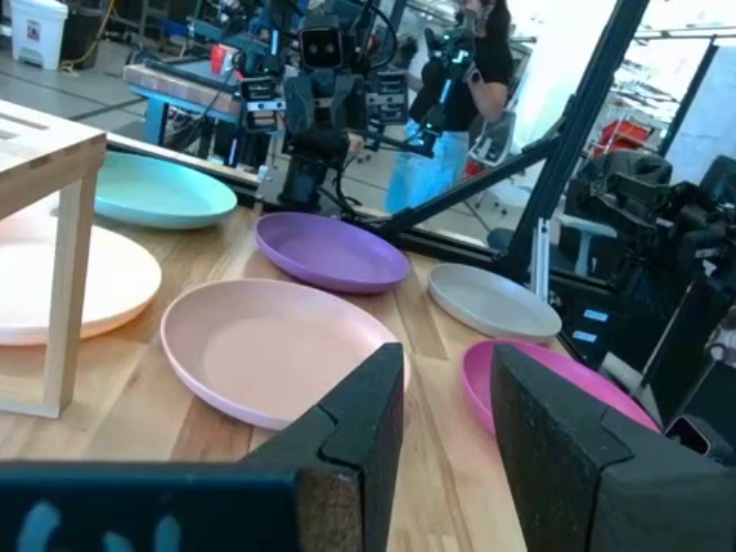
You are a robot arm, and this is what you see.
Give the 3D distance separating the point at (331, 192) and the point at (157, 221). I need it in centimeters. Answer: Approx. 29.1 cm.
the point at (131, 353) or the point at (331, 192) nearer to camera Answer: The point at (131, 353).
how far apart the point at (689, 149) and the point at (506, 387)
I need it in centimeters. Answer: Approx. 274.4 cm.
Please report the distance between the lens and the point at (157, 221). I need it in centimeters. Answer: Approx. 55.7 cm.
